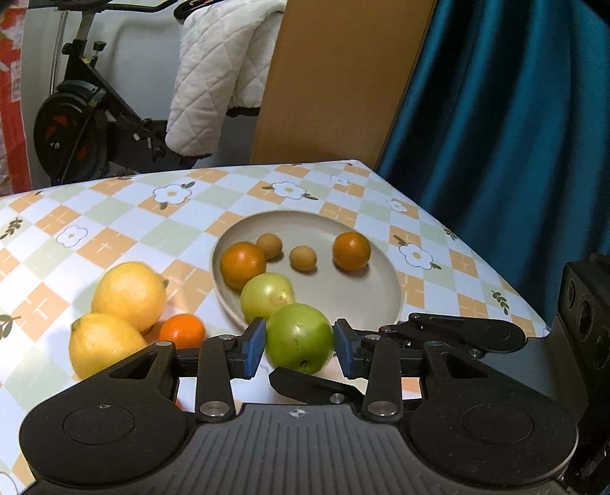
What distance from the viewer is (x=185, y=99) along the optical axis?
25.53 inches

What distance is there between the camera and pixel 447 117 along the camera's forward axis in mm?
521

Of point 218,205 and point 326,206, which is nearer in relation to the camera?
point 218,205

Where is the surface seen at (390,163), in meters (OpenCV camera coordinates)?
(0.227, -0.235, 0.657)

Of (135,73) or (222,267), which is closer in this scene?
(222,267)

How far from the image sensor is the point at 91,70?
677mm

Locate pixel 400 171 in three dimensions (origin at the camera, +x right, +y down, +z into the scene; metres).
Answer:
(0.251, -0.217, 0.659)

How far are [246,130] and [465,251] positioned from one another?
0.953 m

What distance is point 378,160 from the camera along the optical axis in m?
0.681

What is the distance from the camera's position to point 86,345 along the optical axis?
0.435 feet

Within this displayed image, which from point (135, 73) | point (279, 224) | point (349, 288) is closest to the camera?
point (349, 288)

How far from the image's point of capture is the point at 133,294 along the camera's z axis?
0.603ft

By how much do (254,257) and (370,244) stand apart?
0.154m

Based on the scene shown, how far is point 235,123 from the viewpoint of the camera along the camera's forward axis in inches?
40.76

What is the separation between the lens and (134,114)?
819 millimetres

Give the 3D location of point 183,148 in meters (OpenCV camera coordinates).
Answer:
(-0.333, -0.316, 0.730)

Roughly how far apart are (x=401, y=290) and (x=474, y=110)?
46.5cm

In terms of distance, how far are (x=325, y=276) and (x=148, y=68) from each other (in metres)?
1.293

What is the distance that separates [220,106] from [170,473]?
32.24 inches

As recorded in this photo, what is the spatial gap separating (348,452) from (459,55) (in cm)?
72.9

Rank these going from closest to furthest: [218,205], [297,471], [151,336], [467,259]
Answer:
[297,471], [151,336], [218,205], [467,259]

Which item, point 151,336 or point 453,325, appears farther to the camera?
point 151,336

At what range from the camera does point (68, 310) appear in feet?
0.655
